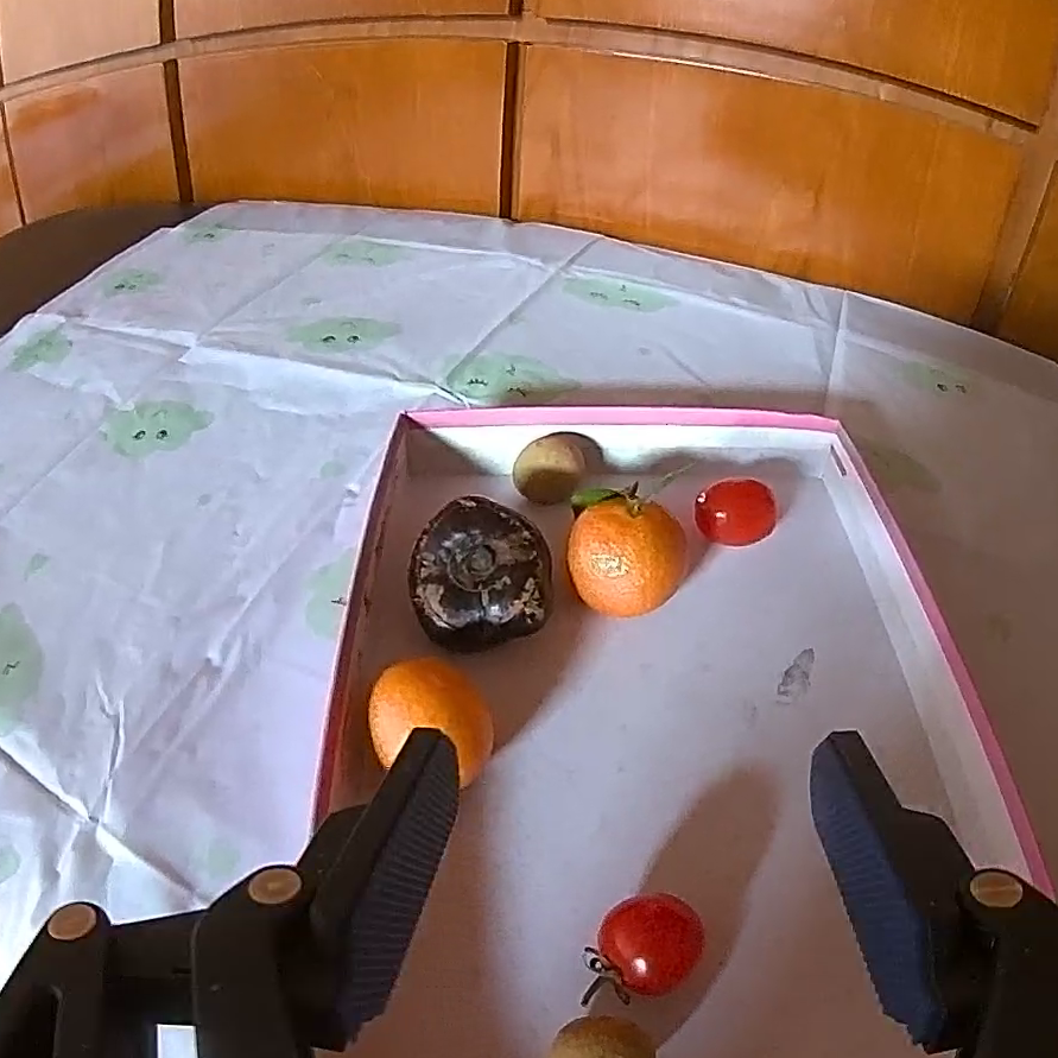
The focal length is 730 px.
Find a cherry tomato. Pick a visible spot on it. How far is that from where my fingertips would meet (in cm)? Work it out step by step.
Where the fingertips would meet: pixel (630, 738), depth: about 13.1 cm
Cherry tomato: pixel (733, 511), depth: about 27.4 cm
Ahead = object depth - fingertip depth = 27.4 - 13.1 = 14.3 cm
Right of the fingertips: about 3.9 cm
Down from the fingertips: about -4.9 cm
Total distance = sqrt(ahead^2 + right^2 + down^2) = sqrt(14.3^2 + 3.9^2 + (-4.9)^2) = 15.6 cm
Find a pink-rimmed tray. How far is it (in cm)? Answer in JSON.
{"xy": [653, 741], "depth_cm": 22.2}
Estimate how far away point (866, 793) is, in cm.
9.4
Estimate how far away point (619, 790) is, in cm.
20.9
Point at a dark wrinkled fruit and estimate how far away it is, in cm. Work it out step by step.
Position in the image: (482, 559)
Edges: (455, 500), (502, 642)
Apparent size = sqrt((502 - 455)^2 + (642 - 500)^2) = 150 px
Real size: about 5.0 cm
Depth = focal length * real size / apparent size = 730 * 5.0 / 150 = 24.3 cm
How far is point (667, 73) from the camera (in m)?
0.439
